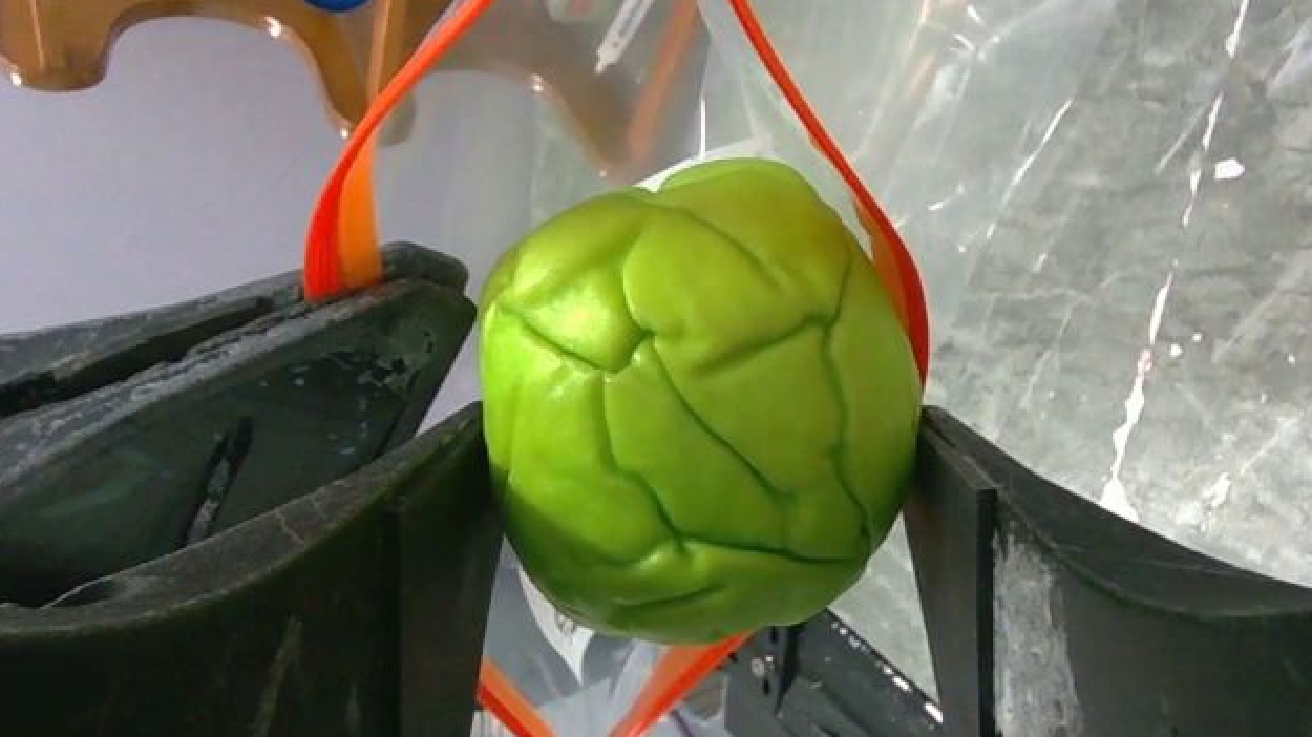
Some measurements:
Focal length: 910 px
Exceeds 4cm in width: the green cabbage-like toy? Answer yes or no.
yes
